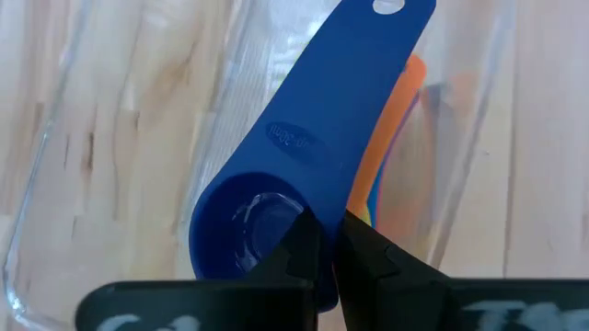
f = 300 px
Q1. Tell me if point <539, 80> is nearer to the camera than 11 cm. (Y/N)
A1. N.

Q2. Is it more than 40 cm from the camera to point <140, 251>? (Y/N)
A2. N.

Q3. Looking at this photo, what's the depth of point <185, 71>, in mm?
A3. 224 mm.

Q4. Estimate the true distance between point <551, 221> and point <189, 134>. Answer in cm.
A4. 25.2 cm.

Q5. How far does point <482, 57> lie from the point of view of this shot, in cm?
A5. 19.9 cm.

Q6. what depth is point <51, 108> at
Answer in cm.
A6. 23.5 cm.

